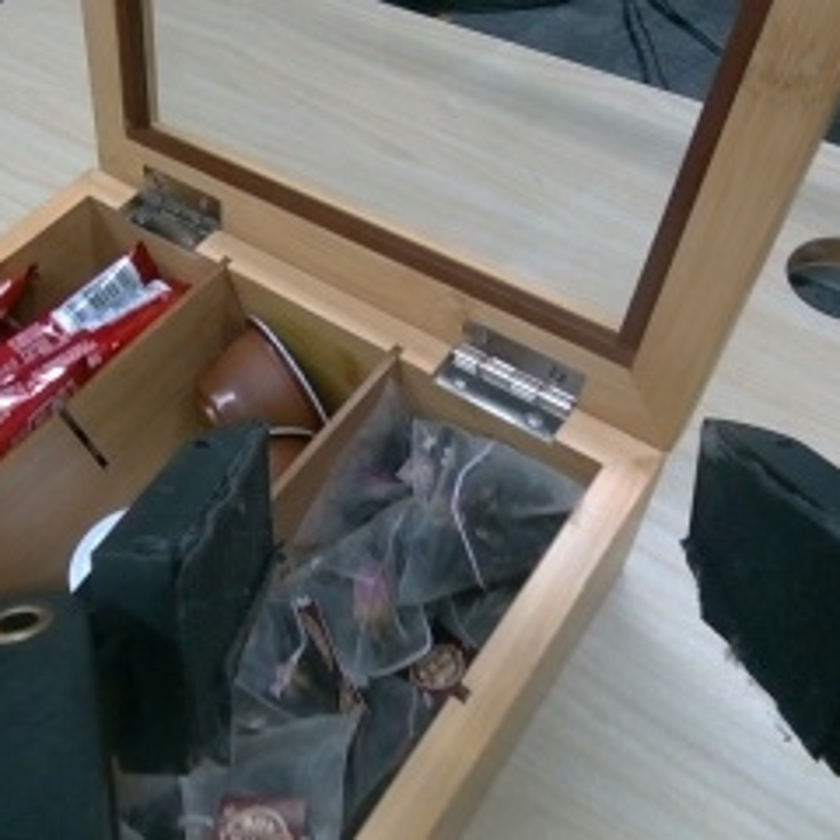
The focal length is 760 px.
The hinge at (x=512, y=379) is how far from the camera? 213 mm.
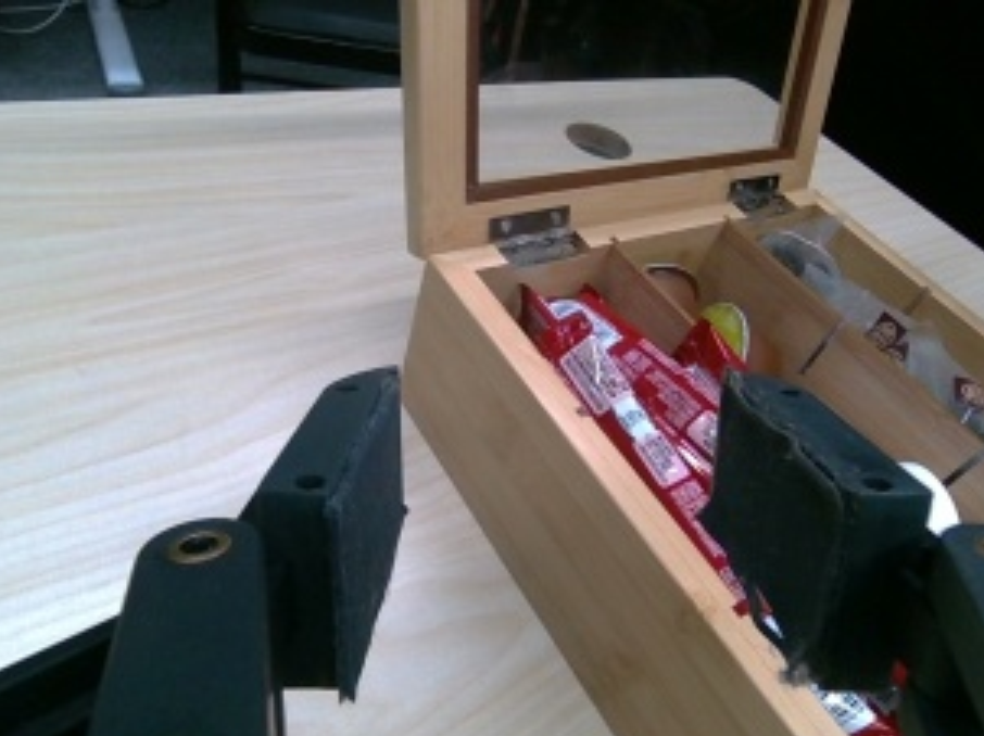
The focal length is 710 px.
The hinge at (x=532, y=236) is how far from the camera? 270 mm.
